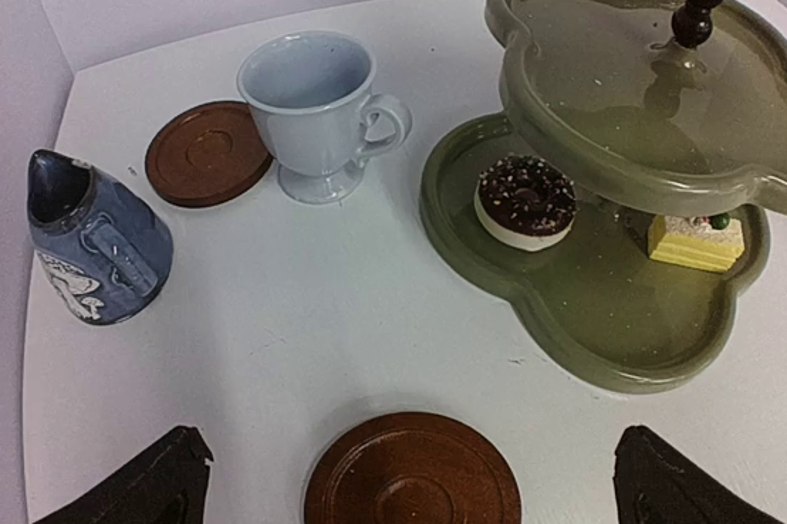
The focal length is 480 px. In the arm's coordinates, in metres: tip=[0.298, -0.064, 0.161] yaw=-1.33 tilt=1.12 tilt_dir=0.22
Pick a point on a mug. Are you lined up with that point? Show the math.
Mug: pixel (306, 81)
Spot straight below the gripper: (400, 507)
Offset right in the picture: about -0.071 m
Offset up in the picture: about 0.254 m
Picture right, in the arm's axes = (cos(yaw), sin(yaw)) = (cos(-1.33), sin(-1.33)) = (0.238, -0.971)
Picture up, in the arm's axes = (-sin(yaw), cos(yaw)) = (0.971, 0.238)
Move = offset right * picture right + offset up * picture up = -0.071 * (0.238, -0.971) + 0.254 * (0.971, 0.238) = (0.230, 0.129) m
New position = tip + move = (0.298, -0.064) + (0.230, 0.129) = (0.528, 0.065) m
Distance to move = sqrt(0.230^2 + 0.129^2) = 0.264 m
Lined up (within 0.02 m)? 0.264 >= 0.02, so no
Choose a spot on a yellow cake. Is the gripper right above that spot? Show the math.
Yellow cake: pixel (688, 242)
Spot straight below the gripper: (400, 507)
Offset right in the picture: about 0.192 m
Offset up in the picture: about 0.150 m
Picture right, in the arm's axes = (cos(yaw), sin(yaw)) = (cos(-1.33), sin(-1.33)) = (0.238, -0.971)
Picture up, in the arm's axes = (-sin(yaw), cos(yaw)) = (0.971, 0.238)
Move = offset right * picture right + offset up * picture up = 0.192 * (0.238, -0.971) + 0.150 * (0.971, 0.238) = (0.191, -0.151) m
New position = tip + move = (0.298, -0.064) + (0.191, -0.151) = (0.489, -0.215) m
Distance to move = sqrt(0.191^2 + (-0.151)^2) = 0.243 m
Lined up (within 0.02 m)? 0.243 >= 0.02, so no
